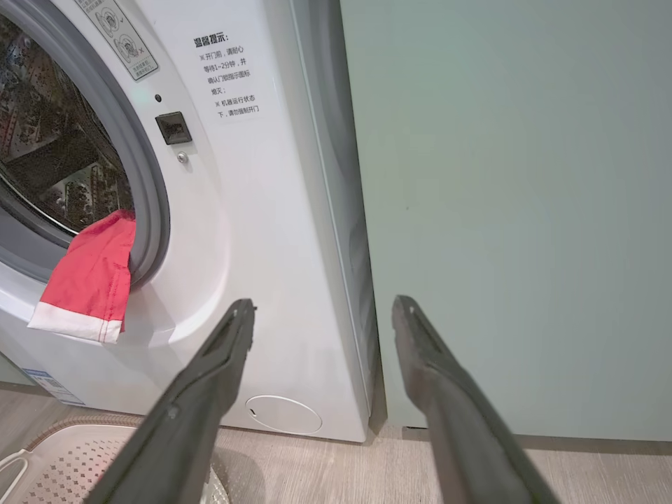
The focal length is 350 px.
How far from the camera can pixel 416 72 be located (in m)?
0.198

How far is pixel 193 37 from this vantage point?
0.646 ft

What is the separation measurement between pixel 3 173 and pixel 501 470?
61.7 cm

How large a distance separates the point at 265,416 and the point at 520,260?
1.331 ft

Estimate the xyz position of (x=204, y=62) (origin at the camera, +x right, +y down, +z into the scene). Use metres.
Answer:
(-0.081, -0.117, 0.205)

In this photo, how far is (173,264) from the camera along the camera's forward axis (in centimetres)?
35.2

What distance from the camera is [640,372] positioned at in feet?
1.063

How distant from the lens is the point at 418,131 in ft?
0.718

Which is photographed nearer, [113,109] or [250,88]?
[250,88]

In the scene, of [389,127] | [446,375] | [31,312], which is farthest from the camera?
[31,312]

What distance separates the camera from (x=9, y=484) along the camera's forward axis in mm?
400

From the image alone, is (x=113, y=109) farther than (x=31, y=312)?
No

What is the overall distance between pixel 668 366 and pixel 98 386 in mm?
739

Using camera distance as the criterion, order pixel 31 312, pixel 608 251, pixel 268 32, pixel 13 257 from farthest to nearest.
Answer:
1. pixel 31 312
2. pixel 13 257
3. pixel 608 251
4. pixel 268 32

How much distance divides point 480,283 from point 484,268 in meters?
0.016

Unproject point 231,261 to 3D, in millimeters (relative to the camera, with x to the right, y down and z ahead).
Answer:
(-95, 9, 306)

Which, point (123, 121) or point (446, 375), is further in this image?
point (123, 121)

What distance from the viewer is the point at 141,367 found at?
46.4 centimetres

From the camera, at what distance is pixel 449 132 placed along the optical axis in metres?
0.216

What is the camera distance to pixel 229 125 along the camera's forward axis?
0.747 ft

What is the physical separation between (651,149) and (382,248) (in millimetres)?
178

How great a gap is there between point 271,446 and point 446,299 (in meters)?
0.408

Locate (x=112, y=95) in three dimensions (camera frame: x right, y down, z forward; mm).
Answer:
(-169, -119, 247)
